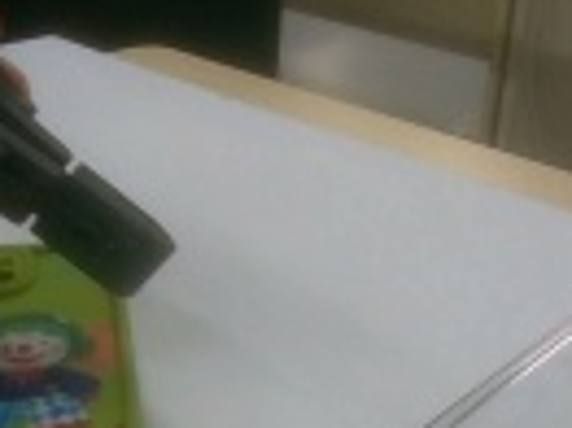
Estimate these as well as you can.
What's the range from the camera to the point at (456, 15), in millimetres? 1914
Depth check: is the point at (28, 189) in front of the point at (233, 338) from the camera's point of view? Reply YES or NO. YES.
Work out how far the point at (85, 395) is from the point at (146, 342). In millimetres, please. 56
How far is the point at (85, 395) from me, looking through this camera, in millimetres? 297
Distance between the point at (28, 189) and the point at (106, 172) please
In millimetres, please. 225
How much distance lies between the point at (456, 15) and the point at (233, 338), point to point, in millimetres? 1656
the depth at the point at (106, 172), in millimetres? 496
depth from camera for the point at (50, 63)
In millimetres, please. 670
